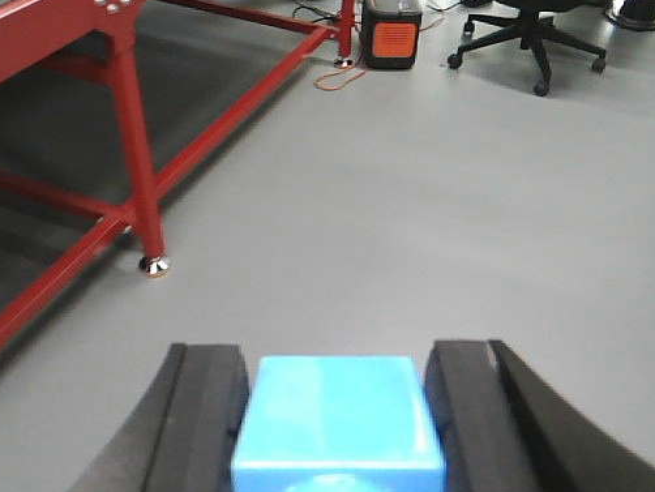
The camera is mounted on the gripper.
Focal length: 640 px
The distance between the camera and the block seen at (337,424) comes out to 0.1 m.
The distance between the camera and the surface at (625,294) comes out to 1.6 m.
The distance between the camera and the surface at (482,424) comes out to 0.1 m.
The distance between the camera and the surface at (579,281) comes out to 1.7 m.
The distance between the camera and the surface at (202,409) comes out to 0.1 m.
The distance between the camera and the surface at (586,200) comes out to 1.9 m.
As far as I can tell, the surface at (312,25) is 2.5 m from the camera.
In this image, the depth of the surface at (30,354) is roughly 1.5 m.
